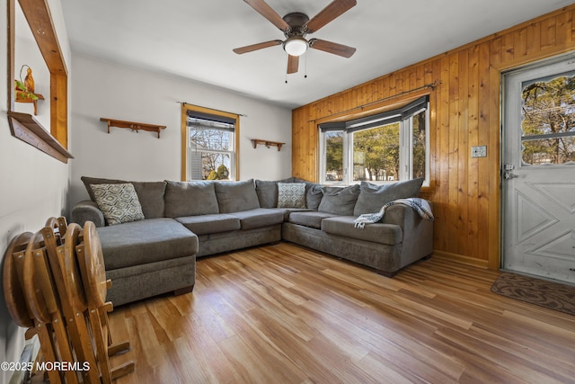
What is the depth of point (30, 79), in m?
1.855
